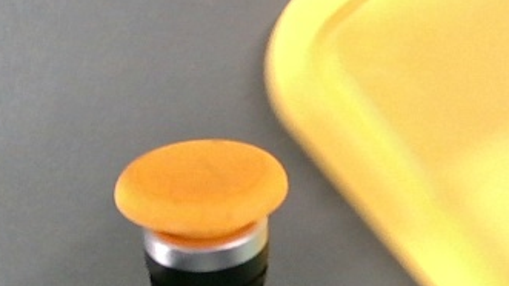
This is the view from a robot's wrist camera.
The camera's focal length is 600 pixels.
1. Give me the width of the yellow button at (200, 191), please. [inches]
1.5
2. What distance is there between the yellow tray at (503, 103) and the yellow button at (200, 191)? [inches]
6.8
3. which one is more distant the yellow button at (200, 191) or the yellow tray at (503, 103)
yellow tray
